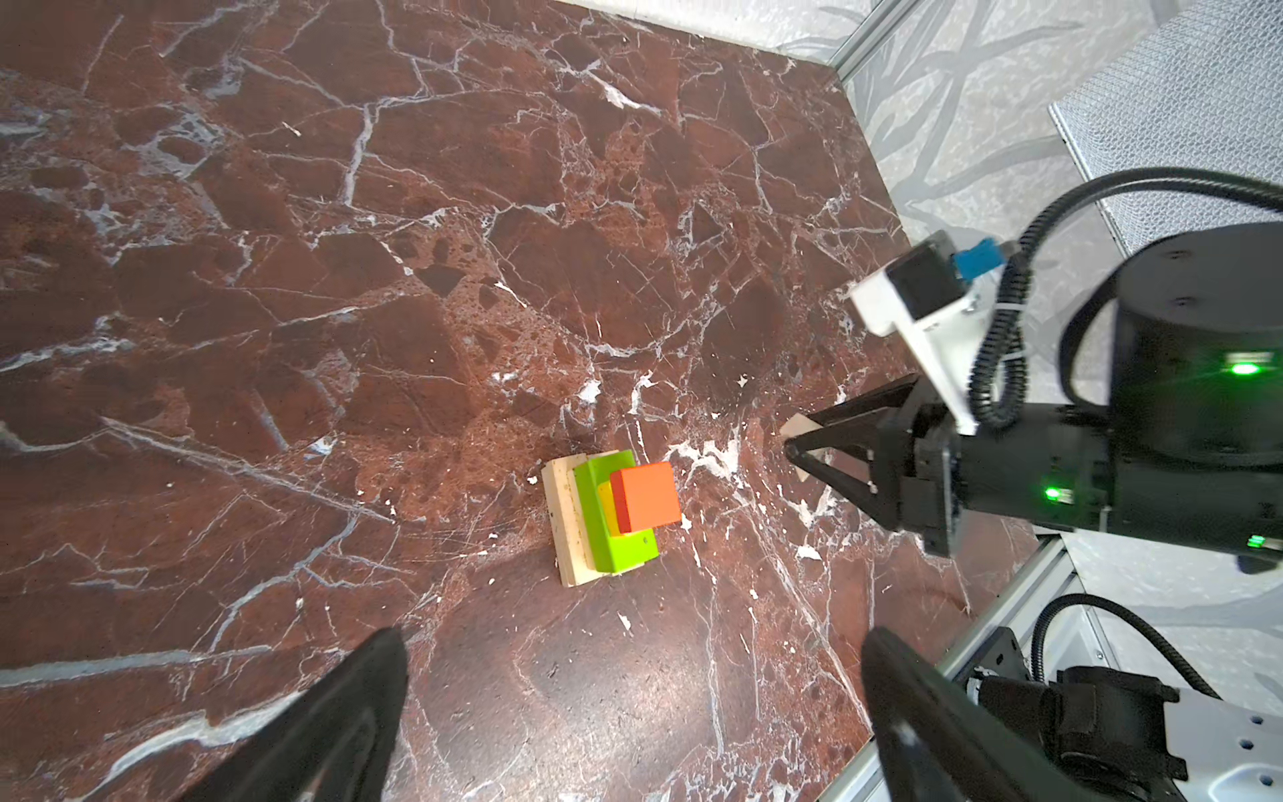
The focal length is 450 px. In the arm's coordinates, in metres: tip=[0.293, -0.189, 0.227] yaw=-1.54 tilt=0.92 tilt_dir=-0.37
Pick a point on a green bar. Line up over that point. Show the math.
Green bar: at (625, 552)
Where the gripper would land: (472, 609)
Error right in the picture ≈ 0.068 m
Error up in the picture ≈ 0.029 m
Picture right, in the arm's axes = (cos(yaw), sin(yaw)) = (cos(-1.54), sin(-1.54)) = (0.031, -1.000)
Picture up, in the arm's axes = (-sin(yaw), cos(yaw)) = (1.000, 0.031)
Move = error right * picture right + error up * picture up = 0.068 * (0.031, -1.000) + 0.029 * (1.000, 0.031) = (0.031, -0.067) m
New position = tip + move = (0.293, -0.189) + (0.031, -0.067) = (0.324, -0.256) m
Distance to move = sqrt(0.031^2 + (-0.067)^2) = 0.074 m
Lined up to begin with (within 0.02 m)? 0.074 >= 0.02, so no
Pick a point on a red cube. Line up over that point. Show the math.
Red cube: at (649, 496)
Where the gripper would land: (472, 609)
Error right in the picture ≈ 0.064 m
Error up in the picture ≈ 0.052 m
Picture right, in the arm's axes = (cos(yaw), sin(yaw)) = (cos(-1.54), sin(-1.54)) = (0.031, -1.000)
Picture up, in the arm's axes = (-sin(yaw), cos(yaw)) = (1.000, 0.031)
Move = error right * picture right + error up * picture up = 0.064 * (0.031, -1.000) + 0.052 * (1.000, 0.031) = (0.054, -0.062) m
New position = tip + move = (0.293, -0.189) + (0.054, -0.062) = (0.347, -0.251) m
Distance to move = sqrt(0.054^2 + (-0.062)^2) = 0.082 m
Lined up to begin with (within 0.02 m)? 0.082 >= 0.02, so no
